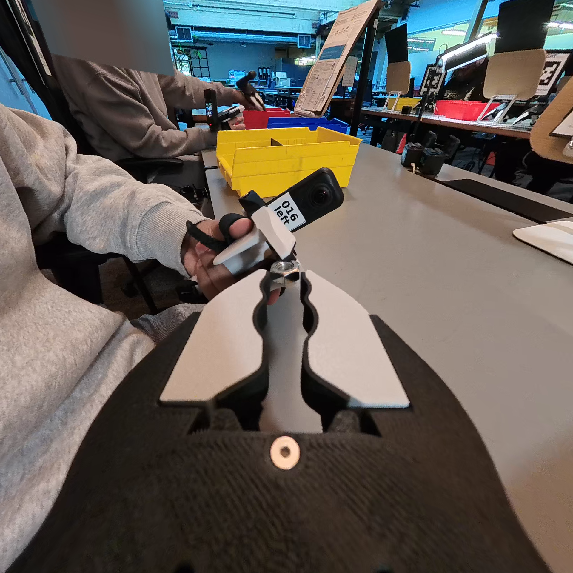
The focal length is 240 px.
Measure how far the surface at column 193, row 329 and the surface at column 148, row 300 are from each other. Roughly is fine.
Around 115 cm
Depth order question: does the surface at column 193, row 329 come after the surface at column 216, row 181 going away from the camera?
No
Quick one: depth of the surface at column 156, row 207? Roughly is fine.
Around 32 cm
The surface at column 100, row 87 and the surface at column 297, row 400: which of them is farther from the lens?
The surface at column 100, row 87
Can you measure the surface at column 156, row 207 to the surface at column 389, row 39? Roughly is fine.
Around 309 cm
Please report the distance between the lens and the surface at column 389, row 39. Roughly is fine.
Around 222 cm
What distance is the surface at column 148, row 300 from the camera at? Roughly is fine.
Around 107 cm
